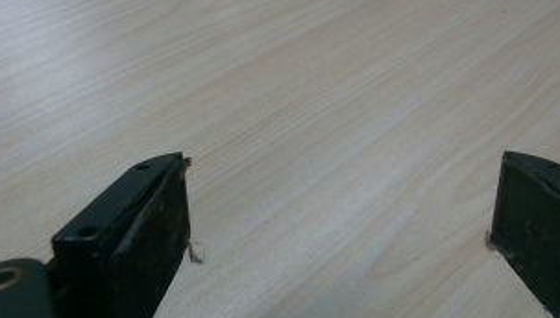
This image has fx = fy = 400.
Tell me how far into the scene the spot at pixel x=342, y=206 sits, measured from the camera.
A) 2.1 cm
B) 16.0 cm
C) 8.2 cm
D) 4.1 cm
B
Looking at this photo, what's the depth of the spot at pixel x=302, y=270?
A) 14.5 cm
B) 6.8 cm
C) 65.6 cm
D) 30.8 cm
A
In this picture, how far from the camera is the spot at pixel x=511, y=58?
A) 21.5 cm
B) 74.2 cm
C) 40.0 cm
A
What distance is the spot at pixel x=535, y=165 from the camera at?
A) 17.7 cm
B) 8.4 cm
B
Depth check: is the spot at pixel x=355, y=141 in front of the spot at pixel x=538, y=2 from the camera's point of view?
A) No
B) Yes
B
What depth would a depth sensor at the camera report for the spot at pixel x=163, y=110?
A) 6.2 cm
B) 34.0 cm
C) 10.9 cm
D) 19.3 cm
D
